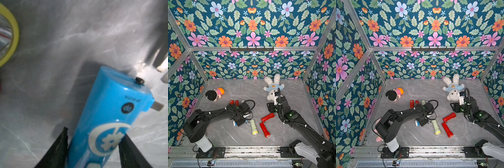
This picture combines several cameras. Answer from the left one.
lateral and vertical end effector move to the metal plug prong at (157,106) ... right: 2.2in; up: 1.0in
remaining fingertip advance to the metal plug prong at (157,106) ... 0.3in
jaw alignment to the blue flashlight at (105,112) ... right: 0.2in; up: 1.7in
